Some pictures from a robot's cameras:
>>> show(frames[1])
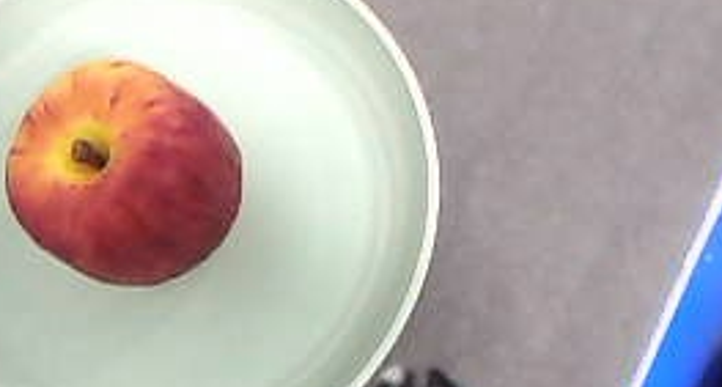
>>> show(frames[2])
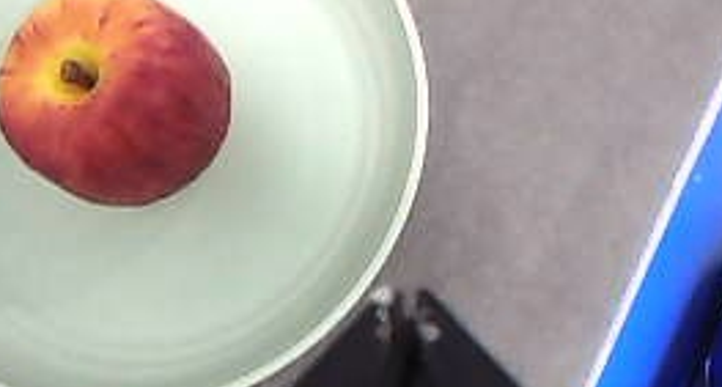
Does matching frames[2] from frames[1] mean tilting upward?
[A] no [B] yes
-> A
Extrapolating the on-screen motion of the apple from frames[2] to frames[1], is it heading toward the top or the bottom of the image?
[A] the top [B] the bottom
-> B
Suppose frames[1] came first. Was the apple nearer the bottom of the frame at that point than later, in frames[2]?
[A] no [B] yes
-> B
